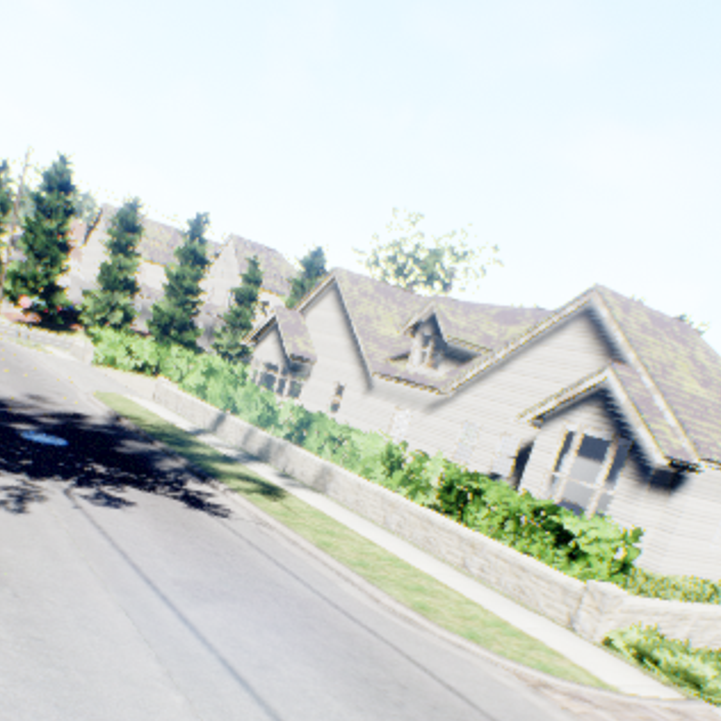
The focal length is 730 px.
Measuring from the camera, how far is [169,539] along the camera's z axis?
10.5m

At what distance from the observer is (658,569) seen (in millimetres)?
21827

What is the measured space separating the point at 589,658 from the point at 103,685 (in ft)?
25.2

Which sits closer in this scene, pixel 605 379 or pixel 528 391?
pixel 605 379

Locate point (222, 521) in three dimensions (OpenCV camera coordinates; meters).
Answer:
(-2.48, 2.89, 12.65)

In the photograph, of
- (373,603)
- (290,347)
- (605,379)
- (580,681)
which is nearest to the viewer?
(580,681)

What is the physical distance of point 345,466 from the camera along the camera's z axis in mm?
18682

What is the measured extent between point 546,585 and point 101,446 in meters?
10.0

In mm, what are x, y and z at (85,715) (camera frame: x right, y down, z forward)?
(-2137, 2759, 5074)

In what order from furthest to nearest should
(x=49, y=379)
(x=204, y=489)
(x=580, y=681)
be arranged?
(x=49, y=379) > (x=204, y=489) > (x=580, y=681)

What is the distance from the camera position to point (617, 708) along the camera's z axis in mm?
9038

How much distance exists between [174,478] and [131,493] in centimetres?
257

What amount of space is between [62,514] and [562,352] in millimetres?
19989

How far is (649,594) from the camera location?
1789cm

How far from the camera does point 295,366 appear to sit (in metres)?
37.8

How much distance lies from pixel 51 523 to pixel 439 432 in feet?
71.5

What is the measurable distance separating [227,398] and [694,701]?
17.4 meters

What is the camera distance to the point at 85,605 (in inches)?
281

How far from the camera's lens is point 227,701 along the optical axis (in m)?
6.03

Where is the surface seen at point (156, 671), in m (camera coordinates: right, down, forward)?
(-1.87, 2.86, 6.17)

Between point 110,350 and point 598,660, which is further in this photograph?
point 110,350

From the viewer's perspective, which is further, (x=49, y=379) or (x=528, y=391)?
(x=528, y=391)

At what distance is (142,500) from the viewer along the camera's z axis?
12.4 meters
